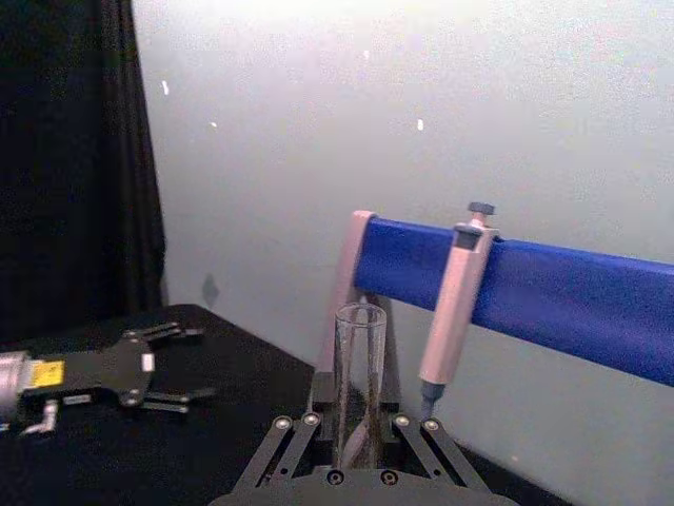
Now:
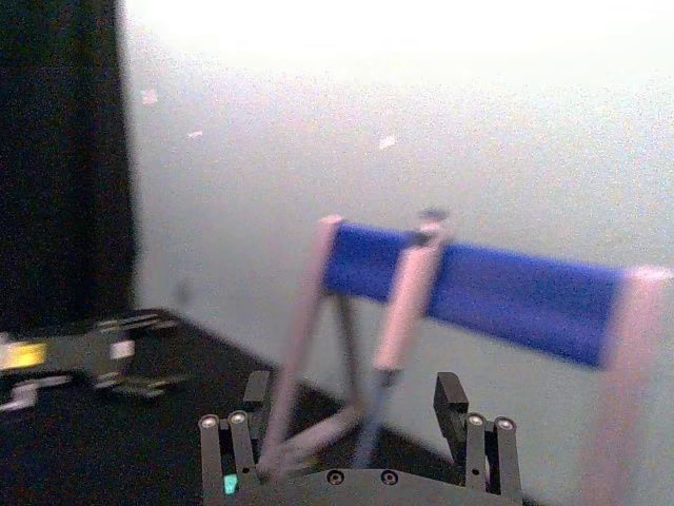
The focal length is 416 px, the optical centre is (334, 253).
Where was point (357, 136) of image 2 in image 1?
[384, 119]
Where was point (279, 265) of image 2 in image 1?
[307, 259]
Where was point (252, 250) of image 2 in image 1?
[277, 244]
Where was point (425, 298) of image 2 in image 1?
[471, 304]
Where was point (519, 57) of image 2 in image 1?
[571, 17]
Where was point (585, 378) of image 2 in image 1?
[655, 383]
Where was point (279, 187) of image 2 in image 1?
[302, 177]
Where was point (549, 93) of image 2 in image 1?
[608, 57]
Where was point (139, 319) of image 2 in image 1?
[162, 329]
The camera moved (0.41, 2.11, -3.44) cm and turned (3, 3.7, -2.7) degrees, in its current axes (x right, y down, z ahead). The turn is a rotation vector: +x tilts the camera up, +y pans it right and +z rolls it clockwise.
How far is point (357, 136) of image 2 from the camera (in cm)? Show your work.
In image 1: (384, 119)
Lens distortion: small
With the camera's turn undone = (384, 119) rotated by (-3, -3.7, 2.7) degrees = (362, 145)
Disparity in y = 145 - 136 = 9 px, too small to triangulate
Depth by eye: about 54.0 cm
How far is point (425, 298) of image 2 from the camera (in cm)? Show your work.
In image 1: (471, 304)
Lens distortion: small
With the camera's turn undone = (471, 304) rotated by (-3, -3.7, 2.7) degrees = (440, 331)
Disparity in y = 331 - 298 = 33 px
Pixels from centre = 331 - 253 = 78 px
Depth = (focal length * move down - pixels from centre * move ahead) / disparity = (416 * 2.11 - 78 * (-3.44)) / 33 = (877.76 - (-268.32)) / 33 = 1146.08 / 33 = 34.7 cm
